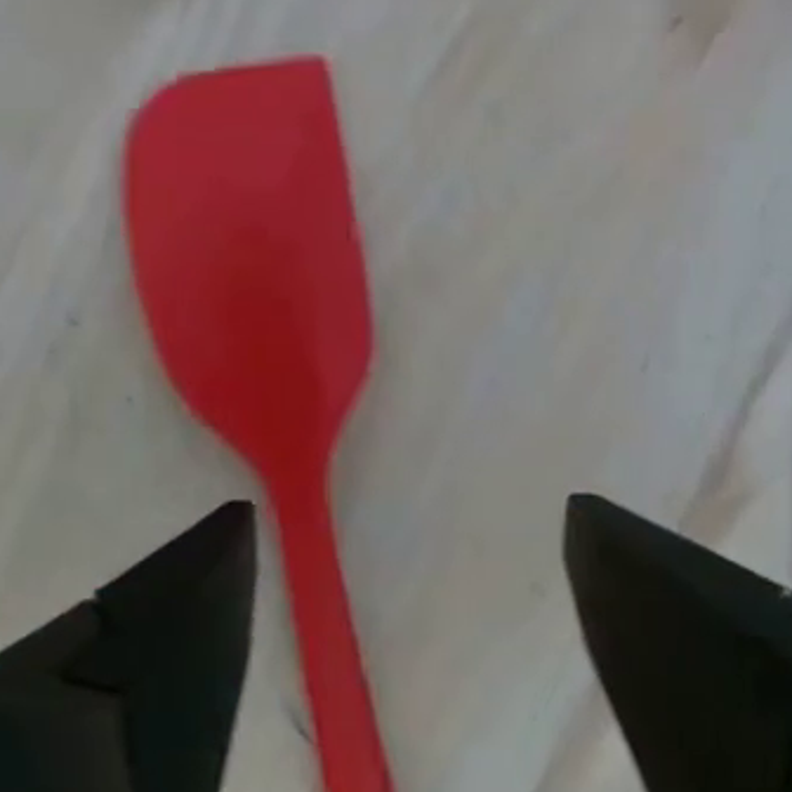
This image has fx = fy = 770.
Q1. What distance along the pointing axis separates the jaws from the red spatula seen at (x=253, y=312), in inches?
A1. 1.2

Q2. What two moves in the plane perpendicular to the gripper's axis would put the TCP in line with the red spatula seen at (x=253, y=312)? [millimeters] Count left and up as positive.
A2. 24, 23

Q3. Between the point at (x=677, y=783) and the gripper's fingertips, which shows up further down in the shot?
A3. the point at (x=677, y=783)

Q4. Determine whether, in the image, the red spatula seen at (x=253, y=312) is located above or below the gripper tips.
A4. above

